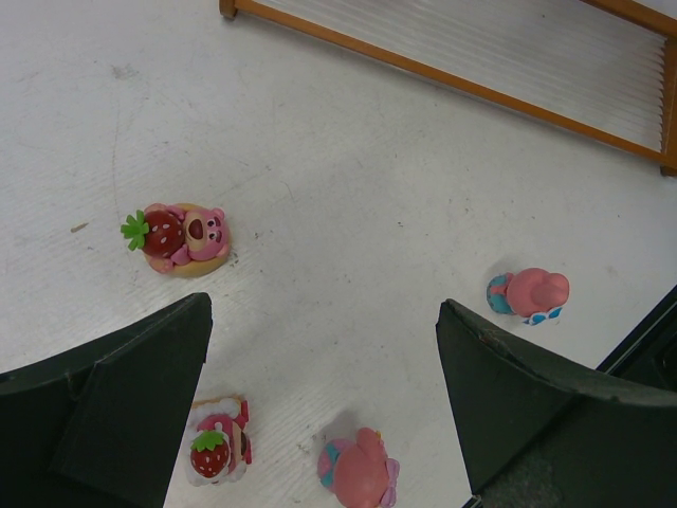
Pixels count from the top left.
(1) Measuring distance in pixels from the image's bottom edge, which of the pink figurine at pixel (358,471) or the strawberry toy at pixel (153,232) is farther? Format: JSON
Solution: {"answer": "the strawberry toy"}
(2) In the camera image, which one lacks the other on its left side: the strawberry toy or the pink figurine? Format: JSON
Solution: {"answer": "the strawberry toy"}
(3) If the photo is cropped starting at the lower edge, would the pink figurine be removed before the strawberry toy? Format: JSON
Solution: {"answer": "yes"}
(4) If you average the pixel positions of the strawberry toy and the pink figurine, is the result to the right or left of the strawberry toy? Format: JSON
Solution: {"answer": "right"}
